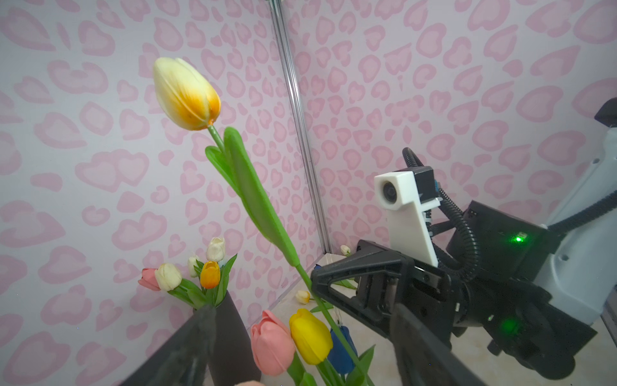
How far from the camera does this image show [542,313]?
192 mm

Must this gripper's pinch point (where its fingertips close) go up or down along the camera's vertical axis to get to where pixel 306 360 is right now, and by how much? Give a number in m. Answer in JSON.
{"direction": "down", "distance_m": 0.091}

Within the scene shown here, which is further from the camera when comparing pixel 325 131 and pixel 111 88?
pixel 325 131

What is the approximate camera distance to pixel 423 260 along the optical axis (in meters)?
0.20

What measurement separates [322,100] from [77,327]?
841 millimetres

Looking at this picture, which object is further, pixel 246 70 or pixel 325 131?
pixel 325 131

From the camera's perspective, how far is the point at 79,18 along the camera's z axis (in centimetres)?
41.9

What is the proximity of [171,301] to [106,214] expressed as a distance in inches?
9.09

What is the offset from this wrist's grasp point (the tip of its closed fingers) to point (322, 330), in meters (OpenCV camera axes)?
(0.022, 0.069, 0.107)

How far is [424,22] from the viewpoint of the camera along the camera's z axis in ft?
1.86

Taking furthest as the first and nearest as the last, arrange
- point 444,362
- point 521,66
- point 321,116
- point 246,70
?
point 321,116 > point 246,70 > point 521,66 > point 444,362

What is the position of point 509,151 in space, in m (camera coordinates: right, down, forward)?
(0.523, -0.095, 0.537)

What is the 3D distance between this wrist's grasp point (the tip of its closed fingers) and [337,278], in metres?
0.09

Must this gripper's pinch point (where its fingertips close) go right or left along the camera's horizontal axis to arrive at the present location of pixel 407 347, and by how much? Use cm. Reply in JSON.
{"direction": "right", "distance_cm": 4.0}

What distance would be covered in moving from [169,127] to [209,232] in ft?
0.88

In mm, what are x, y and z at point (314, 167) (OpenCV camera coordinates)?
(60, -100, 906)

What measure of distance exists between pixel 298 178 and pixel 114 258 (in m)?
0.59

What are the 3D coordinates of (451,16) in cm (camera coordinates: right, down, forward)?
(37.5, -40.7, 53.4)

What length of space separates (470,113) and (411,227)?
0.55 meters

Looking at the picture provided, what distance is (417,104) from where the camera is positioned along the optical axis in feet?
2.06

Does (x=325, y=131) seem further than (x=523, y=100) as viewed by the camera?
Yes

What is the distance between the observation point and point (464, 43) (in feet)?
1.75

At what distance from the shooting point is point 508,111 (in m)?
0.52

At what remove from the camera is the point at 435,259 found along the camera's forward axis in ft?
0.62

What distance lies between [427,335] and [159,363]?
84 mm

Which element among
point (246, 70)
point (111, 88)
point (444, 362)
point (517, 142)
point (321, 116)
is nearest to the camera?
point (444, 362)

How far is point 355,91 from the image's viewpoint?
2.367ft
